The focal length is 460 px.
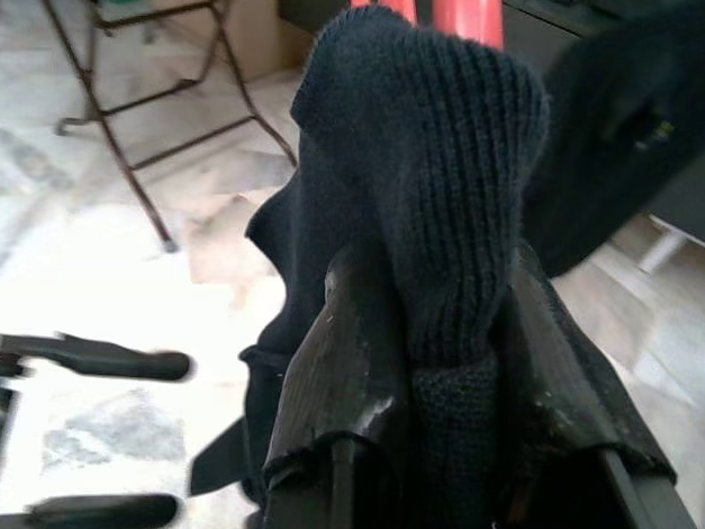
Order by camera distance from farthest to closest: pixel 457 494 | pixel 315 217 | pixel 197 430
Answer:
pixel 197 430, pixel 315 217, pixel 457 494

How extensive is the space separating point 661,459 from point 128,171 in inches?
50.75

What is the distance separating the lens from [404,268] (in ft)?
0.206

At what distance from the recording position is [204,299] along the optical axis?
1055 millimetres

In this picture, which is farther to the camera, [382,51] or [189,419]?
[189,419]

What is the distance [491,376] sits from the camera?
58 mm

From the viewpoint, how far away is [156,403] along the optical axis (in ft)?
3.002

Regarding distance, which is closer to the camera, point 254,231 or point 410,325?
point 410,325

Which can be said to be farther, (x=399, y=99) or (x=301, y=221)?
(x=301, y=221)

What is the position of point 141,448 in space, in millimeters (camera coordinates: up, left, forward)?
(-350, 402, 867)

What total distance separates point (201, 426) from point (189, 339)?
0.191 m

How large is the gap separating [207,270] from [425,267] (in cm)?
110.5

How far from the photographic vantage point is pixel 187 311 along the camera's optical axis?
1032mm

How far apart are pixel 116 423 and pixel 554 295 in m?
1.001

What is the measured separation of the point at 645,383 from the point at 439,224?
130.2cm

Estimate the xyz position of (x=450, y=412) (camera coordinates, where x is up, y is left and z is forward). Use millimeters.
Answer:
(-18, -12, 57)

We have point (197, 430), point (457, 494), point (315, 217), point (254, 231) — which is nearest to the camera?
point (457, 494)

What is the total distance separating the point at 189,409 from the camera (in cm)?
91.6

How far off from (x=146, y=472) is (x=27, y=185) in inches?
33.03

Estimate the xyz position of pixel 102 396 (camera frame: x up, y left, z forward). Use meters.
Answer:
(-0.264, 0.499, 0.910)

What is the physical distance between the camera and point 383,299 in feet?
0.212

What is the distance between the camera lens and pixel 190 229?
1.172 metres

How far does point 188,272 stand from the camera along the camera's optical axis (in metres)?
1.092
